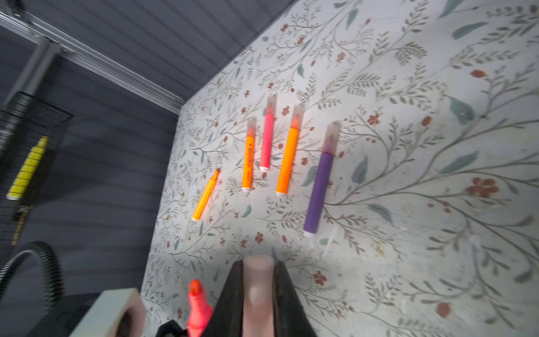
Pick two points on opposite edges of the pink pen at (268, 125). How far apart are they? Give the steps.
Physical size ≈ 13.3 cm
Edge pixels: (263, 171), (272, 96)
Apparent size = √((272 − 263)² + (171 − 96)²) = 76 px
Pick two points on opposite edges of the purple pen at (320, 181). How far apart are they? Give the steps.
Physical size ≈ 14.2 cm
Edge pixels: (308, 235), (335, 121)
Apparent size = √((335 − 308)² + (235 − 121)²) = 117 px
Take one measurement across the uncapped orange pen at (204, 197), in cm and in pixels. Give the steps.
Physical size ≈ 11.8 cm
Edge pixels: (194, 219), (218, 168)
Apparent size = √((218 − 194)² + (219 − 168)²) = 56 px
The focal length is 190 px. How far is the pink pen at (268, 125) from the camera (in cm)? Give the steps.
Depth = focal length × physical size ÷ apparent size = 190 × 13.3 ÷ 76 = 33.2 cm
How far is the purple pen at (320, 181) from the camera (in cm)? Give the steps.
Depth = focal length × physical size ÷ apparent size = 190 × 14.2 ÷ 117 = 23.1 cm
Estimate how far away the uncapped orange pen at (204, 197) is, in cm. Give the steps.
Depth = focal length × physical size ÷ apparent size = 190 × 11.8 ÷ 56 = 40.0 cm
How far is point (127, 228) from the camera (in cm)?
58.6
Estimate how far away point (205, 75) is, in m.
0.652
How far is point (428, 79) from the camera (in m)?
0.192
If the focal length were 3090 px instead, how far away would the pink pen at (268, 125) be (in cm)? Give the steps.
Depth = focal length × physical size ÷ apparent size = 3090 × 13.3 ÷ 76 = 540.8 cm
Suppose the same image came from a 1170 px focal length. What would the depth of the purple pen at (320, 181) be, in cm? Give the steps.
Depth = focal length × physical size ÷ apparent size = 1170 × 14.2 ÷ 117 = 142.0 cm
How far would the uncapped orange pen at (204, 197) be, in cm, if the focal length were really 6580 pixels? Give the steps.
Depth = focal length × physical size ÷ apparent size = 6580 × 11.8 ÷ 56 = 1386.5 cm
